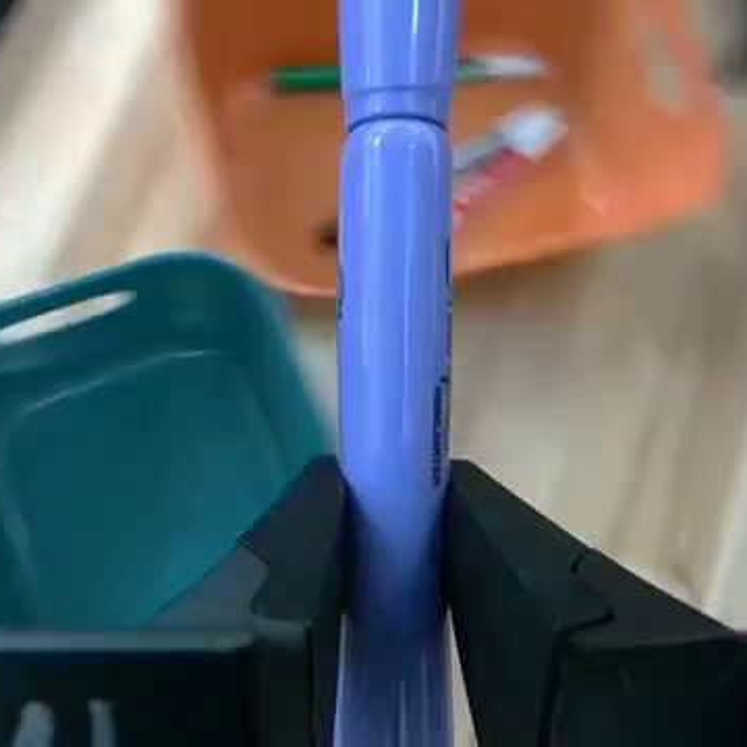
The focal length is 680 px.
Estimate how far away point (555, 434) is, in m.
0.315
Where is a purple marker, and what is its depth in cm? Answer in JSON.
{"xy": [399, 32], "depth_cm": 8.1}
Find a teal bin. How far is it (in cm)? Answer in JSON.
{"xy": [98, 438], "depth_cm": 28.3}
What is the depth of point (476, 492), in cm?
9.0
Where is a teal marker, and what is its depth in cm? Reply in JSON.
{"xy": [482, 69], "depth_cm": 33.6}
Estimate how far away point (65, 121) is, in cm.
31.0
